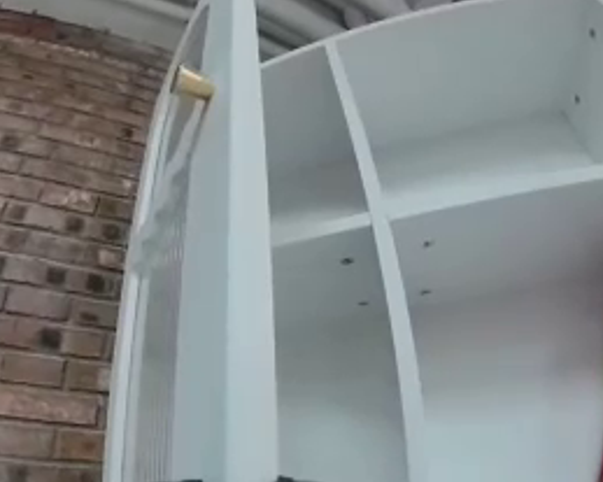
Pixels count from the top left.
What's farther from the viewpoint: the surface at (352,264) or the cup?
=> no cup visible
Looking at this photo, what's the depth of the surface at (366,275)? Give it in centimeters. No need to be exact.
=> approx. 41 centimeters
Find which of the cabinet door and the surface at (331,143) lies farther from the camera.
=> the surface at (331,143)
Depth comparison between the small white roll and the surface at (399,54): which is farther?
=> no small white roll in view
